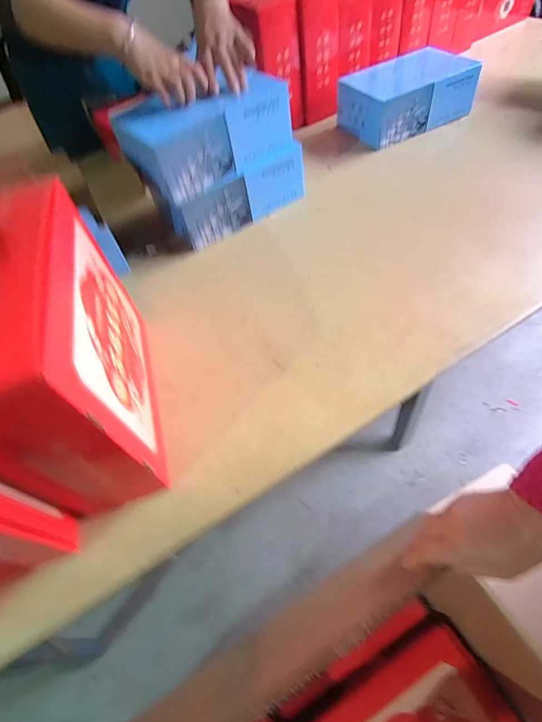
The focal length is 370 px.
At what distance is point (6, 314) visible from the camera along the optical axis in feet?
1.071

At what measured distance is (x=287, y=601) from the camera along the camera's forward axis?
97.7 centimetres

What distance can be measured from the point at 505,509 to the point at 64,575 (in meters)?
0.494

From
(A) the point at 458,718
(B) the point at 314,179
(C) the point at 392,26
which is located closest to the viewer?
(A) the point at 458,718

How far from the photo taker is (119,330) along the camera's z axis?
517mm

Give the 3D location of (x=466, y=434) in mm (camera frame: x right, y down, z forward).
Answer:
(623, 235, 1180)

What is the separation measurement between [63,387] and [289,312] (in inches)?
16.82

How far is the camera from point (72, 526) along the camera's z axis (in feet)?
1.531

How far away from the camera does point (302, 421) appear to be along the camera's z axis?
542 millimetres

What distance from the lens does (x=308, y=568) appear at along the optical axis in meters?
1.017

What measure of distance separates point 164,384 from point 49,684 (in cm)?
91.3

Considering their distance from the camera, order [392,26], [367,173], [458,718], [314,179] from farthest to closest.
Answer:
[392,26] → [314,179] → [367,173] → [458,718]

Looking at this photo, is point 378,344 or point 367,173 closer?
point 378,344

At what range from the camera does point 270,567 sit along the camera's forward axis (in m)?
1.016

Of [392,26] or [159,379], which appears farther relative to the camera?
[392,26]

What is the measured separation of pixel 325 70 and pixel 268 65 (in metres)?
0.169

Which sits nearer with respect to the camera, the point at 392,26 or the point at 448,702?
the point at 448,702

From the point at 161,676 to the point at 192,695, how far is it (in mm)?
716

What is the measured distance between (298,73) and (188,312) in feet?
2.455

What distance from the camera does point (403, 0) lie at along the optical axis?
3.437 ft

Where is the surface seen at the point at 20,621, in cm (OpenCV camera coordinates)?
(-29.0, 30.1, 42.8)

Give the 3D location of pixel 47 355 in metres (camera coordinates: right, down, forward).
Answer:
(-0.186, -0.004, 0.315)

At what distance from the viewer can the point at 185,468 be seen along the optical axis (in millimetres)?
519
